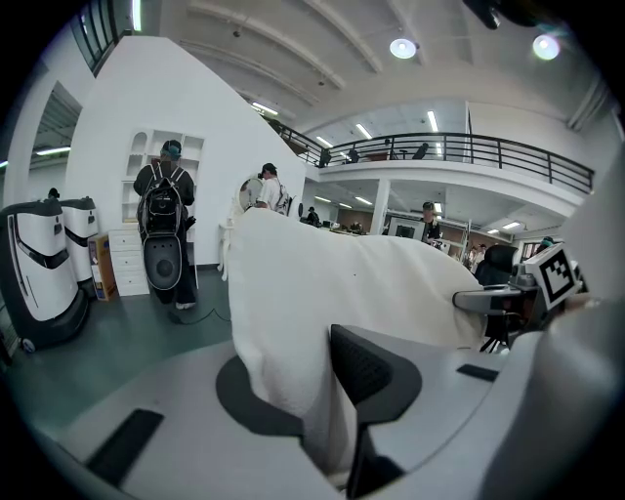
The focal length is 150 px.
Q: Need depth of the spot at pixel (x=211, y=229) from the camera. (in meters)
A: roughly 1.95 metres
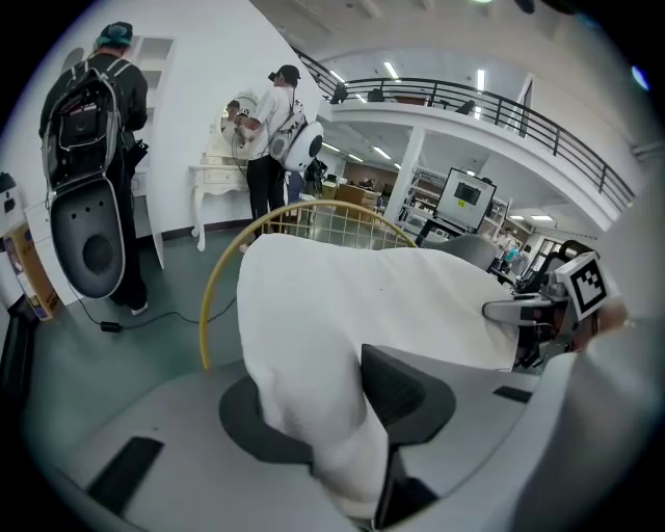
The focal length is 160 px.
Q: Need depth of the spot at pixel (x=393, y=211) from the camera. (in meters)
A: roughly 2.97 metres
